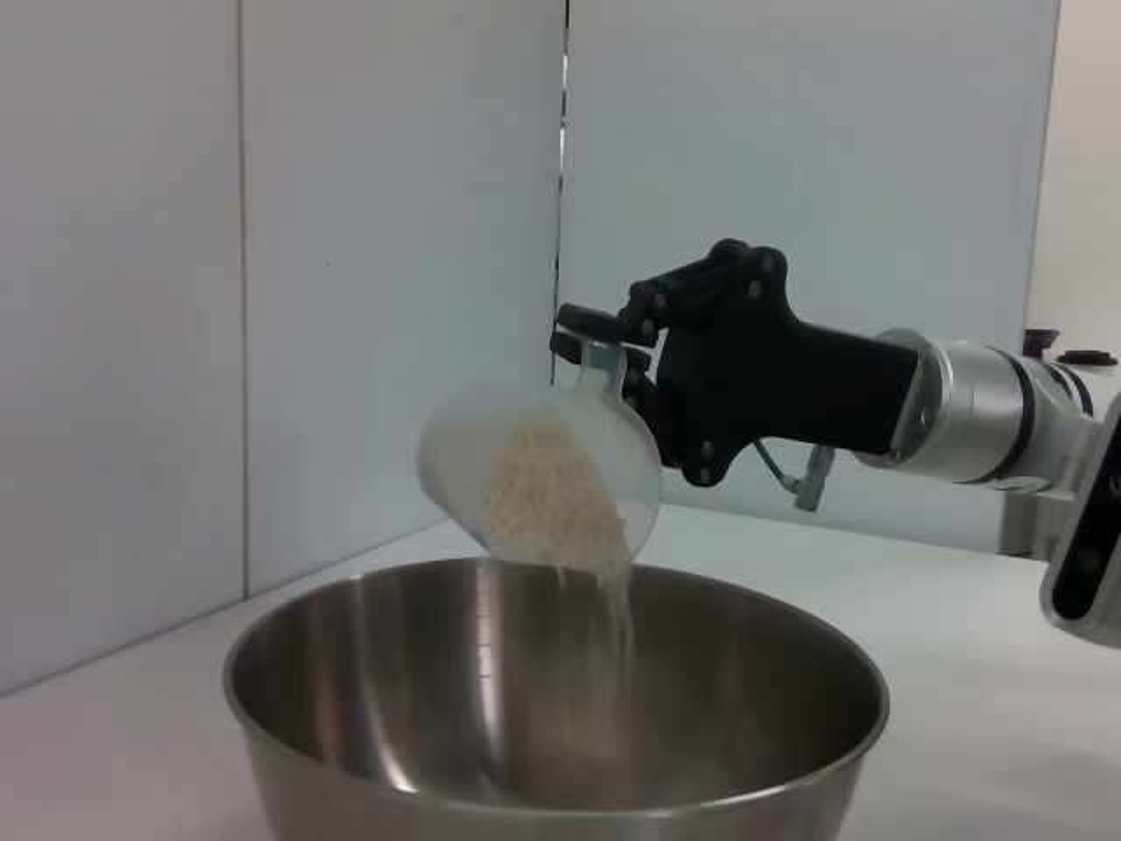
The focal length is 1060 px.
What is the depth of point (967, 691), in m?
0.576
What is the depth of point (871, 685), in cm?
36.9
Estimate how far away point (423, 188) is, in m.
0.804
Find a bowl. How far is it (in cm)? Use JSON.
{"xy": [445, 699], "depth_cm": 45.5}
